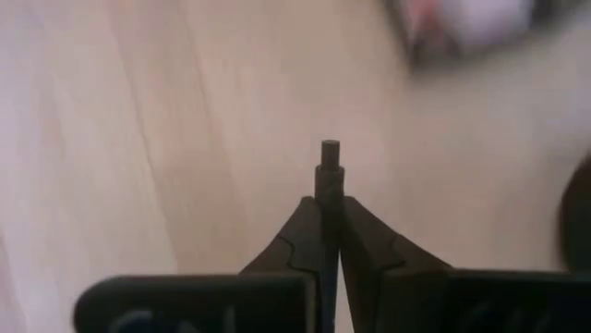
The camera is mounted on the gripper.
From the camera, how far is the point at [476, 102]?
0.187 m.
Depth of the point at [420, 96] from the viewer?
0.187 m.
Looking at this photo, what's the depth of the point at [11, 226]?
0.177 m.
